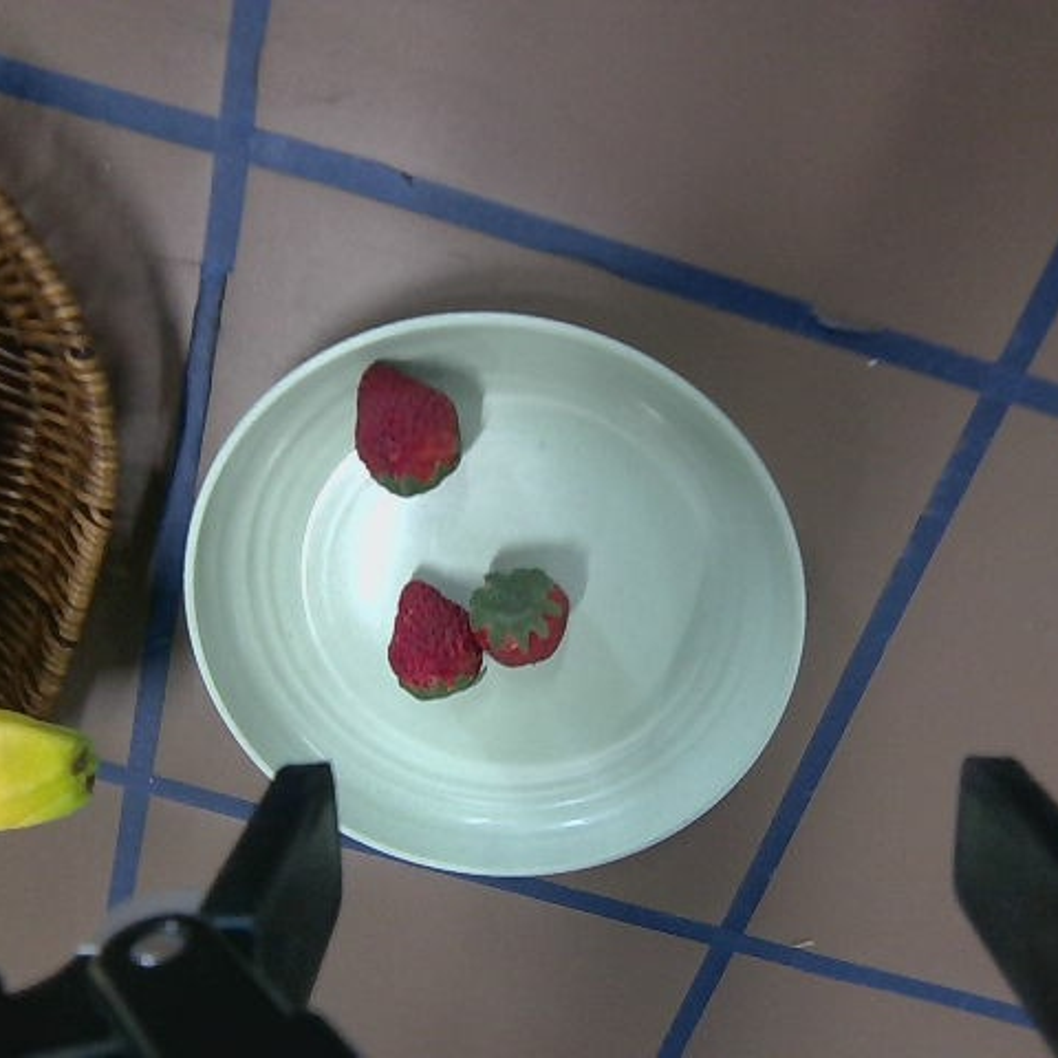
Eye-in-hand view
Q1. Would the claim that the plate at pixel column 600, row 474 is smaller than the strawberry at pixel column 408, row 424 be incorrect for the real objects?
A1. yes

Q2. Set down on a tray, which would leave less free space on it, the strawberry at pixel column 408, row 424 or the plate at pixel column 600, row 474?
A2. the plate

